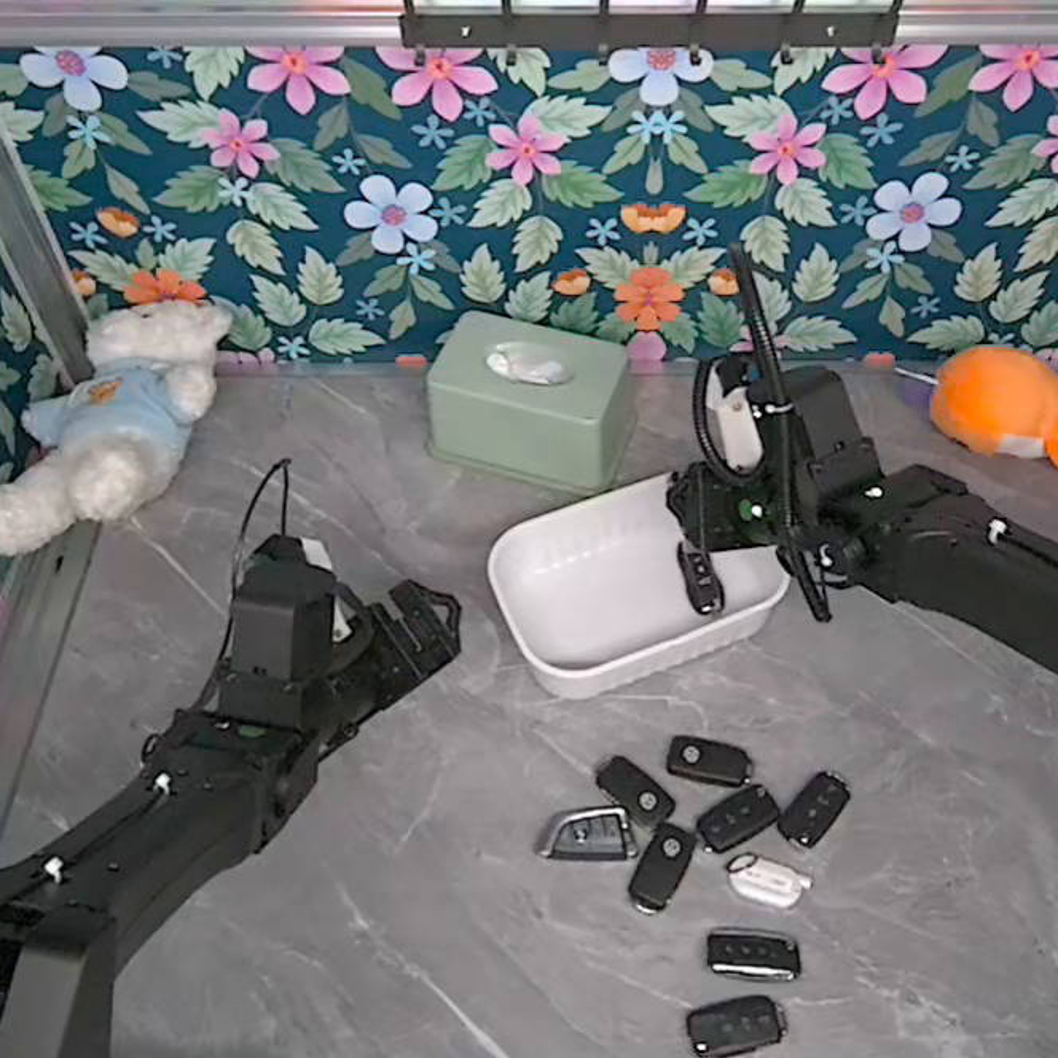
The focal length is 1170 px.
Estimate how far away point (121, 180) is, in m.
1.084
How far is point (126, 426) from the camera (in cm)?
107.2
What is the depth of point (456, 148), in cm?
106.3
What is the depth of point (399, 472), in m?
1.147
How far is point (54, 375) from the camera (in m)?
1.222
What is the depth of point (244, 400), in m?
1.211
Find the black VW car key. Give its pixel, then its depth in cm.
(660, 869), 88.8 cm
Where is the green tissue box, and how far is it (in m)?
(512, 400), 1.086 m
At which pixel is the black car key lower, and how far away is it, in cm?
(741, 952), 83.8 cm
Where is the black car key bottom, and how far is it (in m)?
(738, 1023), 0.807 m
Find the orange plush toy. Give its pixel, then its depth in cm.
(987, 397), 110.4 cm
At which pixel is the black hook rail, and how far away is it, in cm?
(509, 26), 93.8 cm
